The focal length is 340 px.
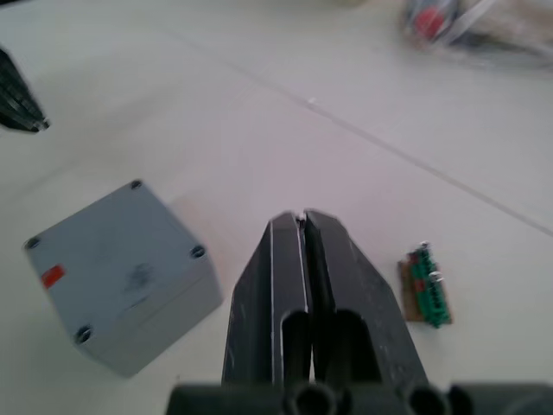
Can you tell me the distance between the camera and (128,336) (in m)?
0.16

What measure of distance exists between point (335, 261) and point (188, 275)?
0.11 m

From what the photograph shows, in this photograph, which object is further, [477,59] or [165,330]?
[477,59]

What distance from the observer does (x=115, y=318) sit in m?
0.14

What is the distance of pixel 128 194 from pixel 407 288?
17.4 centimetres

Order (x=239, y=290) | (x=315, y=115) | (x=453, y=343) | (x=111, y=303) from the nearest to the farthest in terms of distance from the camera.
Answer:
1. (x=239, y=290)
2. (x=111, y=303)
3. (x=453, y=343)
4. (x=315, y=115)

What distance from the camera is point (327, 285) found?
0.215 ft

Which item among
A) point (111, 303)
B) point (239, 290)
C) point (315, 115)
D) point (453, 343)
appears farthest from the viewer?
point (315, 115)

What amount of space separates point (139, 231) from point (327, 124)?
8.35 inches

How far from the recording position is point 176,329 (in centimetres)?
18.6

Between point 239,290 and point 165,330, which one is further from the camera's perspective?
point 165,330

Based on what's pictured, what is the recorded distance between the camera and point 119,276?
15.7 centimetres

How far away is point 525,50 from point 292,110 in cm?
28.4

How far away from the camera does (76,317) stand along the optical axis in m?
0.14

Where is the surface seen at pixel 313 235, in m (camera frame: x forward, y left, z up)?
(0.078, -0.009, -0.007)

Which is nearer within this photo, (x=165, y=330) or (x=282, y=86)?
(x=165, y=330)

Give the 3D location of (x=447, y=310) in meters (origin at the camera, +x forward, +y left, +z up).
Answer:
(0.187, -0.095, -0.058)

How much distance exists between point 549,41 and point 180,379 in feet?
1.62

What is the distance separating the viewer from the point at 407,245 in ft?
0.73

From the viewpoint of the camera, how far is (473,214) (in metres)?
0.24

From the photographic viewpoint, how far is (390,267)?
0.21 metres

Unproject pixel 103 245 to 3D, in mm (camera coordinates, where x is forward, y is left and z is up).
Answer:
(169, 87, -20)
